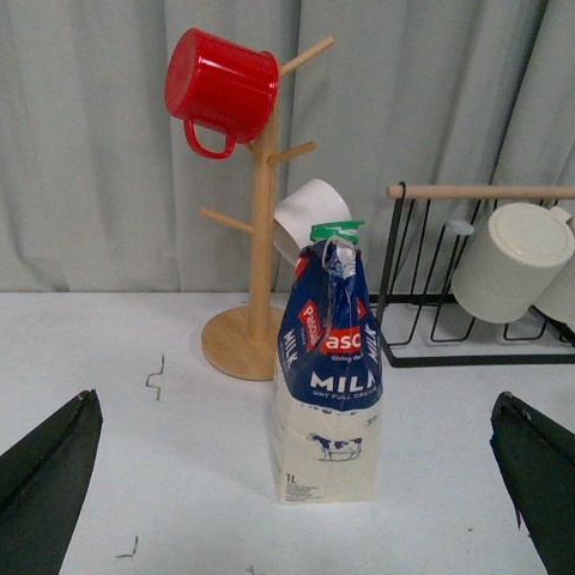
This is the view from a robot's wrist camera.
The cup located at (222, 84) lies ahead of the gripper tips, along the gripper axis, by 31 centimeters.
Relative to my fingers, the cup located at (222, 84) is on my left.
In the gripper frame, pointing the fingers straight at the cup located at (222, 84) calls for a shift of 3 centimeters left and 3 centimeters up.
